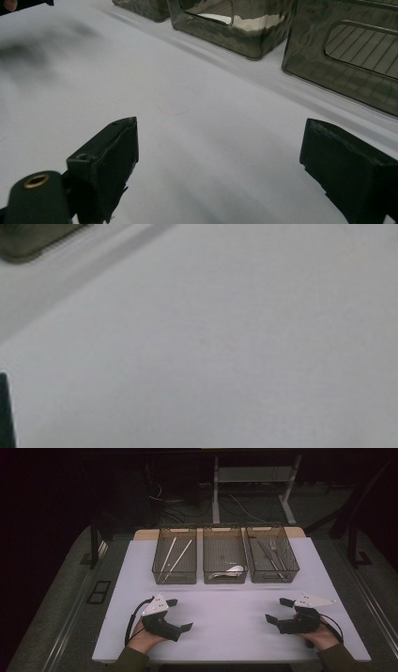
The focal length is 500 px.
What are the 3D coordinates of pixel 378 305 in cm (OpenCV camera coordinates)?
(8.5, -1.4, 23.3)

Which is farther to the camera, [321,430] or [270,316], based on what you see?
[270,316]

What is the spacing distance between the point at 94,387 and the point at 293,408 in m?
0.07

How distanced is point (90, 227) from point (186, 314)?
0.261 ft

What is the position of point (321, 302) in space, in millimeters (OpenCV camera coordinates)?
(57, -15, 230)

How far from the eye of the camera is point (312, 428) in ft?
0.58

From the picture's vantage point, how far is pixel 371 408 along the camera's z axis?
0.611ft

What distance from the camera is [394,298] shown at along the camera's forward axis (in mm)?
238

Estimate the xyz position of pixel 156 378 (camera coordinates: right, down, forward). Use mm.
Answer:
(-16, 16, 188)

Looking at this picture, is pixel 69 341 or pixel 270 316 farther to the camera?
pixel 270 316

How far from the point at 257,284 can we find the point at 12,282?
0.365ft

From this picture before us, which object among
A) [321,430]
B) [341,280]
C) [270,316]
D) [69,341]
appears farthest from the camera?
[341,280]

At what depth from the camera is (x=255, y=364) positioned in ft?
0.65

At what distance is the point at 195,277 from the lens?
0.23m

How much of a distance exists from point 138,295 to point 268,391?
0.07 meters

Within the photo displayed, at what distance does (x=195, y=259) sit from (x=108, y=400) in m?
0.10

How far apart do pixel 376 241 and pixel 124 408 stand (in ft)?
0.58

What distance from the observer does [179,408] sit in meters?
0.18

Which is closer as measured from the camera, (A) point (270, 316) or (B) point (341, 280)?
(A) point (270, 316)

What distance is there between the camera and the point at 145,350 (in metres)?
0.20

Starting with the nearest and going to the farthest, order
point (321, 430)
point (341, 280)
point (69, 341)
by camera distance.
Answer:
point (321, 430) → point (69, 341) → point (341, 280)

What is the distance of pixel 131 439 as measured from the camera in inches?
6.60

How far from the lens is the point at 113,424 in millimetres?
172
